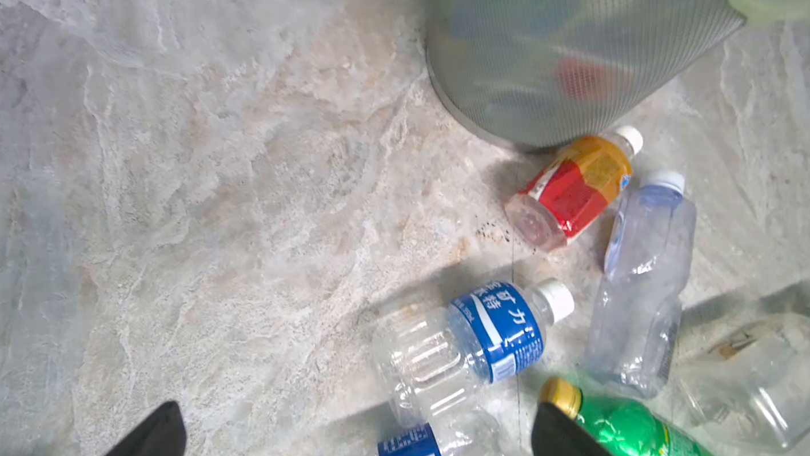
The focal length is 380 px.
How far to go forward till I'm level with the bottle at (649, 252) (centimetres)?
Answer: 20.6 centimetres
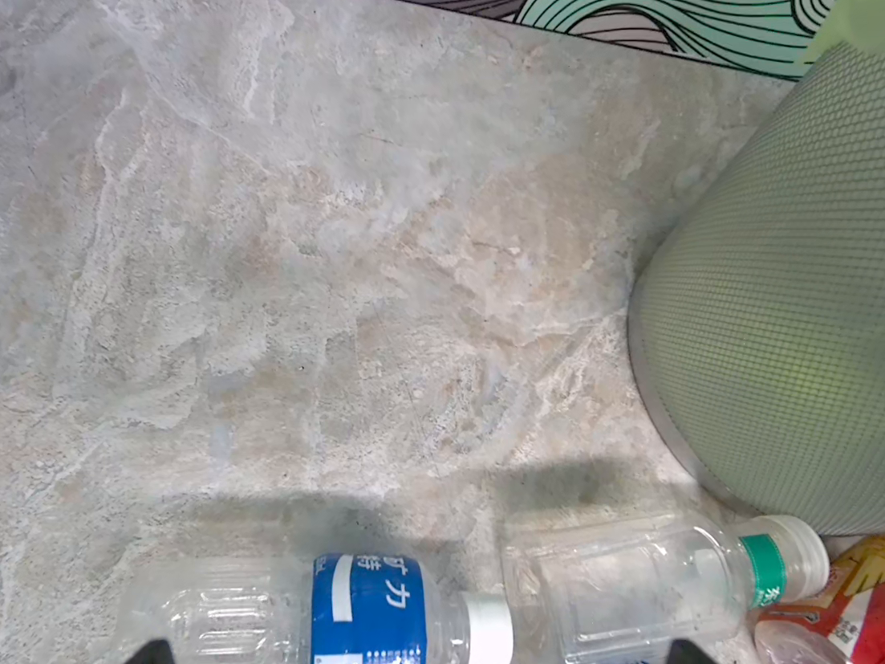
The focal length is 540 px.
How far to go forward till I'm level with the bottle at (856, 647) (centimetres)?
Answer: 10.3 centimetres
